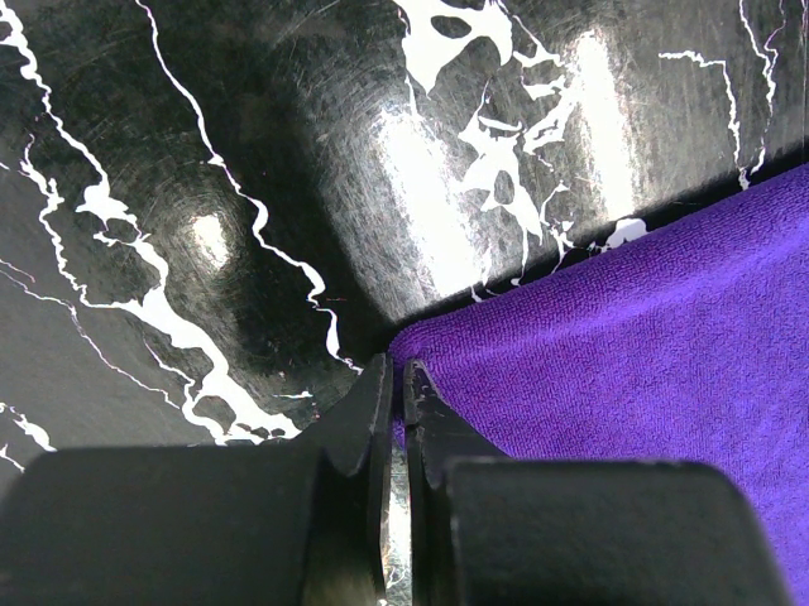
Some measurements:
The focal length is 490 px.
Work out how far the gripper fingertips are from the deep purple towel at [661, 347]. I need it in centimetres.
approx. 9.0 cm
